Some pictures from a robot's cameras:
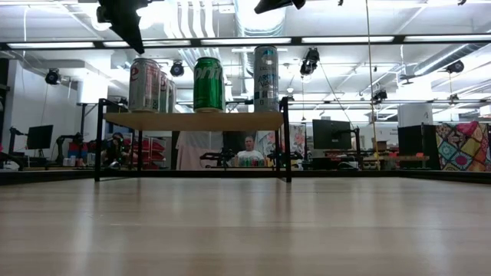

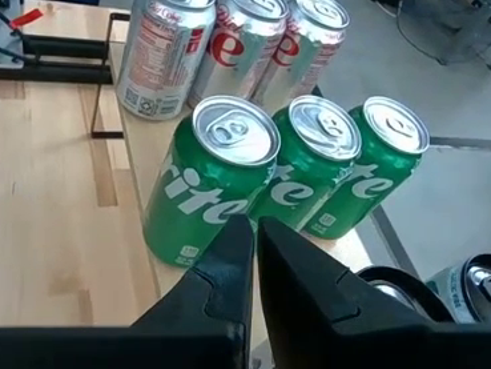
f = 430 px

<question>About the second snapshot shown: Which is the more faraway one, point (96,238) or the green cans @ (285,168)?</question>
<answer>point (96,238)</answer>
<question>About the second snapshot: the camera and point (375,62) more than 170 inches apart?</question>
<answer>no</answer>
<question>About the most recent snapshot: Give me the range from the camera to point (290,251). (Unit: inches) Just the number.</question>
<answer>3</answer>
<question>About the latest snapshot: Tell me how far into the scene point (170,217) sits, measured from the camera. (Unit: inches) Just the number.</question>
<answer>11</answer>
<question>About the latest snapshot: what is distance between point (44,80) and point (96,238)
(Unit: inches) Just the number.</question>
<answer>10</answer>
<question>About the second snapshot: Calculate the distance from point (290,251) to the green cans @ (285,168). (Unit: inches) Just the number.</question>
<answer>8</answer>
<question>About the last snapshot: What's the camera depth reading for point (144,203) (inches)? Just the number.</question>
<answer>13</answer>
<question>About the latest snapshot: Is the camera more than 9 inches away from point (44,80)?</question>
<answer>yes</answer>
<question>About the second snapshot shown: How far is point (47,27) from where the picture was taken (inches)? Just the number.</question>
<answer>24</answer>
